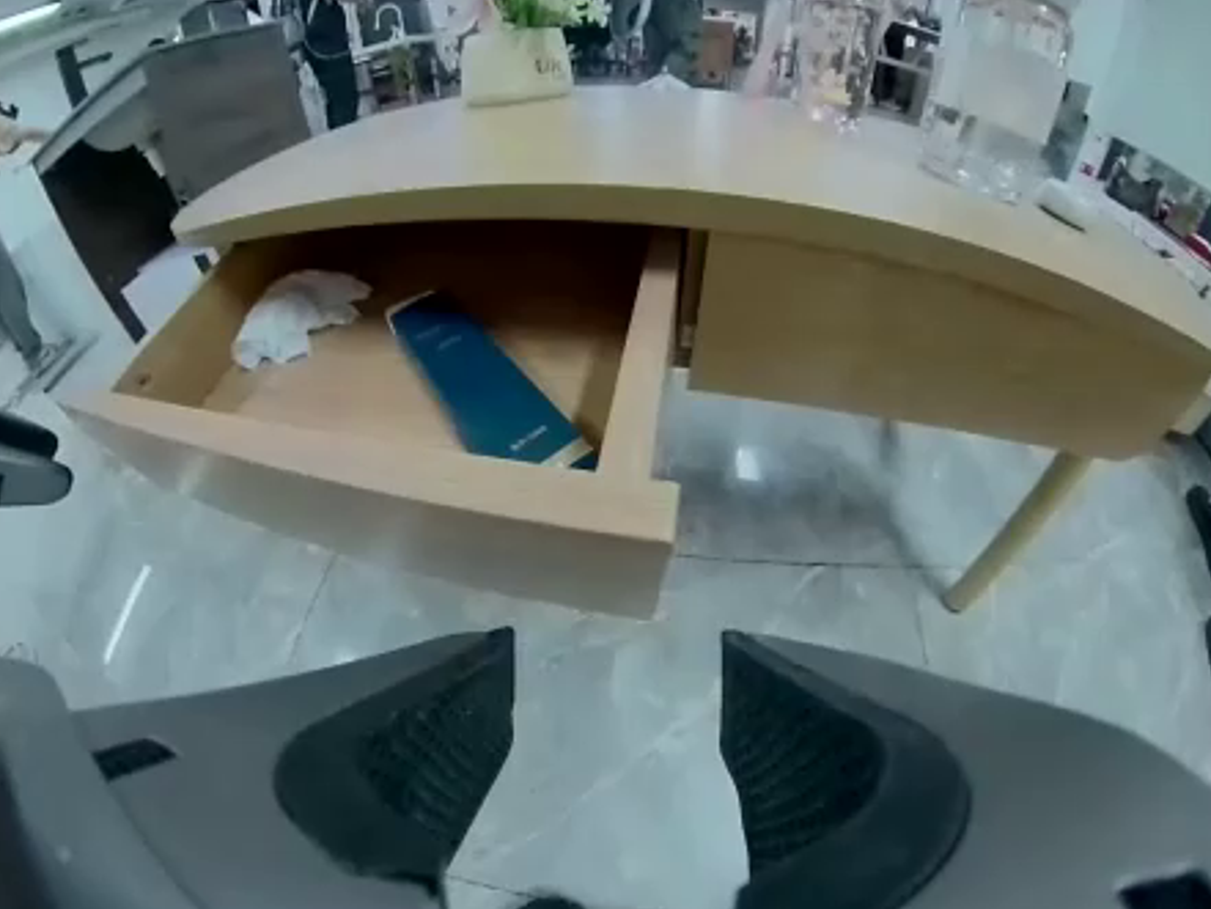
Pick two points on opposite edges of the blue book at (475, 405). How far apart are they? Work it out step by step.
Physical size ≈ 4.7 cm
Edge pixels: (450, 429), (518, 365)
Apparent size = √((518 - 450)² + (429 - 365)²) = 93 px
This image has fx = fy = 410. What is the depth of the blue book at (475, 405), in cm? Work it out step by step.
Distance from the camera = focal length · physical size / apparent size = 410 · 4.7 / 93 = 20.7 cm
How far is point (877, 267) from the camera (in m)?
0.152
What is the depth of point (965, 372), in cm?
18.2
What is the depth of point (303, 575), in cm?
49.5
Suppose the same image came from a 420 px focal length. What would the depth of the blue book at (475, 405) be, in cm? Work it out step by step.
Distance from the camera = focal length · physical size / apparent size = 420 · 4.7 / 93 = 21.2 cm
